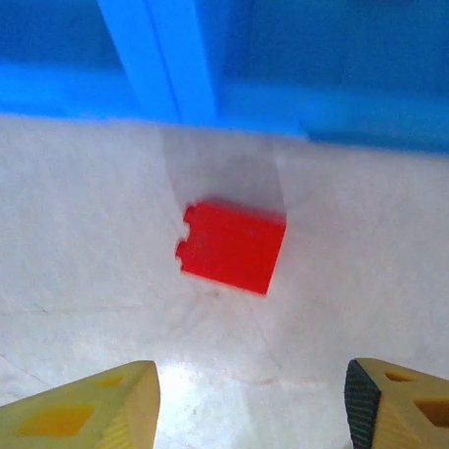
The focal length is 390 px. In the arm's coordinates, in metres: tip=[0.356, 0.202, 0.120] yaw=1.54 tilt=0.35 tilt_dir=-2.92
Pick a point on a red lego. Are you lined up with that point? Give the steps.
Red lego: pixel (230, 248)
Spot straight below the gripper: (269, 282)
Error right in the image ~ -0.016 m
Error up in the image ~ 0.022 m
Image right, in the arm's axes = (cos(yaw), sin(yaw)) = (cos(1.54), sin(1.54)) = (0.031, 1.000)
Image up, in the arm's axes = (-sin(yaw), cos(yaw)) = (-1.000, 0.031)
Move = error right * image right + error up * image up = -0.016 * (0.031, 1.000) + 0.022 * (-1.000, 0.031) = (-0.022, -0.015) m
Target = tip + move = (0.356, 0.202) + (-0.022, -0.015) = (0.334, 0.187) m
Length of the move = sqrt((-0.022)**2 + (-0.015)**2) = 0.027 m
Lined up (within 0.02 m)? 0.027 >= 0.02, so no
